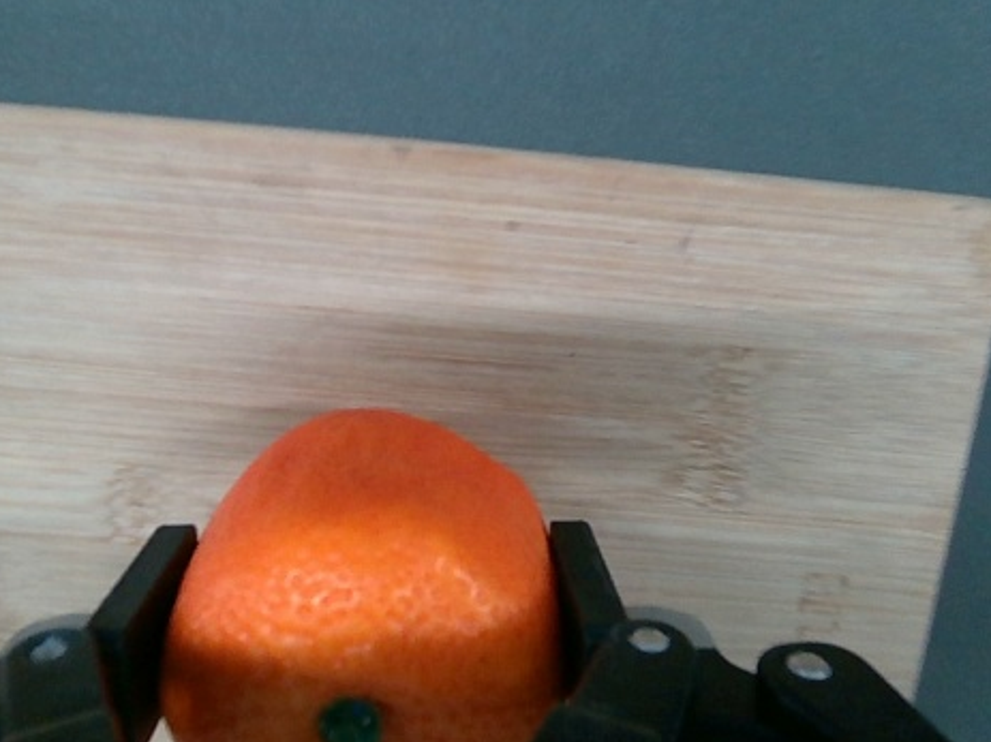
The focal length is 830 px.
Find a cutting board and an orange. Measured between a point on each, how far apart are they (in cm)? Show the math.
Cutting board: pixel (28, 326), depth ≈ 17.2 cm
Orange: pixel (367, 619), depth ≈ 11.4 cm
Gap across the image ≈ 8.4 cm
Depth gap = 17.2 − 11.4 = 5.8 cm
Straight-line distance = √(gap across the image² + depth gap²) = √(8.4² + 5.8²) = 10.2 cm
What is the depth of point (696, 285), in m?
0.170
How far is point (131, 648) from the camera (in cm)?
12.2
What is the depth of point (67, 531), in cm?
18.1
